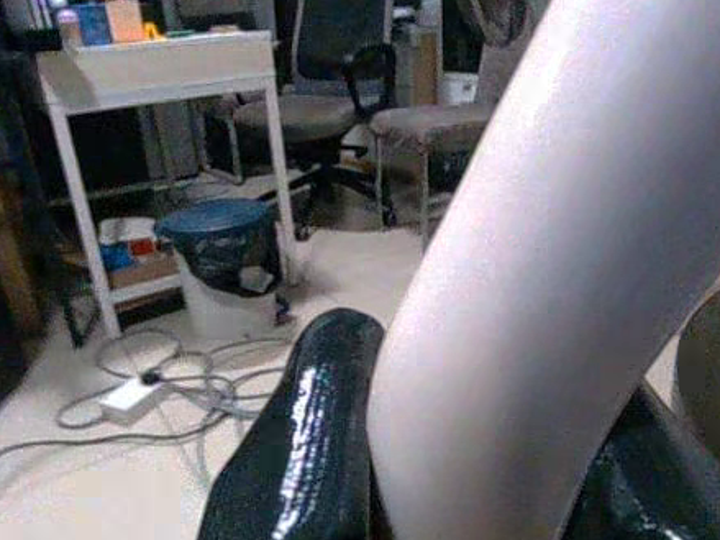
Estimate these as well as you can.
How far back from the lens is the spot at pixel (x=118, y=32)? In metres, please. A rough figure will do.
About 1.40 m.
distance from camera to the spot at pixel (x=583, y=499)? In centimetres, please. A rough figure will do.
Close to 6 cm.
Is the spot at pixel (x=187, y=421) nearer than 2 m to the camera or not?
yes
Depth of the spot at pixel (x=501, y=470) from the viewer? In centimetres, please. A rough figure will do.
About 6 cm from the camera.
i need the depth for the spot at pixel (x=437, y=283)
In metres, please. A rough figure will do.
0.06 m from the camera.
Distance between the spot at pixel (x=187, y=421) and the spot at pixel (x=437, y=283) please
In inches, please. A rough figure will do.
47 in or so.
